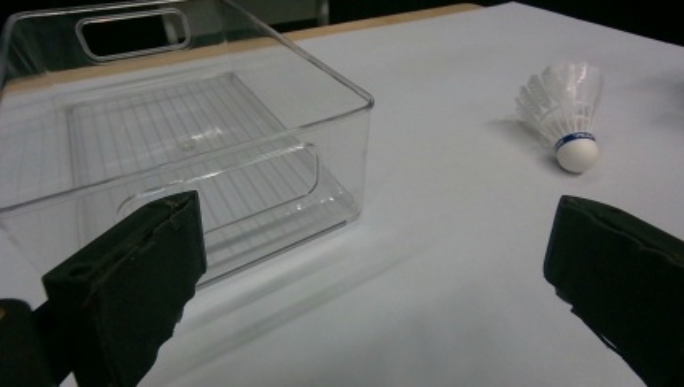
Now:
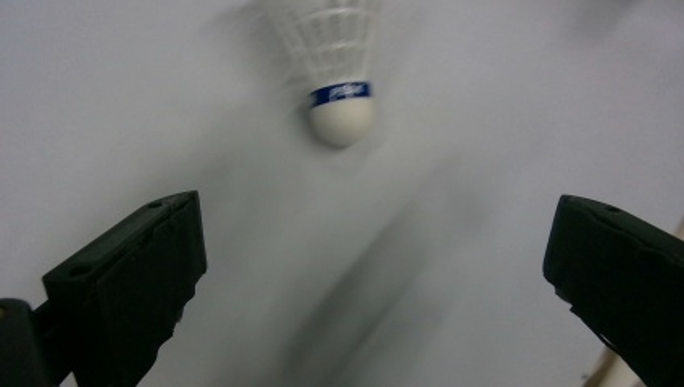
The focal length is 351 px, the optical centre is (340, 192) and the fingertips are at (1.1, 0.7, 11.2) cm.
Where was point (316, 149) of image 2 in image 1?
[559, 175]
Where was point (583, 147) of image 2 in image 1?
out of view
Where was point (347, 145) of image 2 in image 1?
[581, 172]
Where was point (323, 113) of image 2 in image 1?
[567, 147]
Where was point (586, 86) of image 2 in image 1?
out of view
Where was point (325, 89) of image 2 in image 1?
[563, 138]
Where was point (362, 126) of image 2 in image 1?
[592, 158]
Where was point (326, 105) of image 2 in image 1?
[570, 142]
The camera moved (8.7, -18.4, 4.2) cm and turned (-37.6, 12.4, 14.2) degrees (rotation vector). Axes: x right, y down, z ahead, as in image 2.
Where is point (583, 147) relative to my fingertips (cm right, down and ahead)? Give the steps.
Same point in image 1: out of view, so can't triangulate
Estimated depth ≈ 16.9 cm
Right of the camera = (x − centre x) × depth / focal length = (583 − 340) × 16.9 / 351 = 11.7 cm
Down from the camera = (y − centre y) × depth / focal length = (147 − 192) × 16.9 / 351 = -2.2 cm
From the fingertips = (right, down, depth) − fingertips = (11.7, -2.2, 16.9) − (1.1, 0.7, 11.2) = (10.6, -2.9, 5.7) cm
Between the fingers? no
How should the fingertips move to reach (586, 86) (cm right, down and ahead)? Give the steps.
Same point in image 1: out of view, so can't triangulate
Estimated depth ≈ 17.6 cm
Right of the camera ≈ 12.5 cm
Down from the camera ≈ -5.4 cm
From the fingertips = (right, down, depth) − fingertips = (12.5, -5.4, 17.6) − (1.1, 0.7, 11.2) = (11.4, -6.1, 6.4) cm
Between the fingers? no
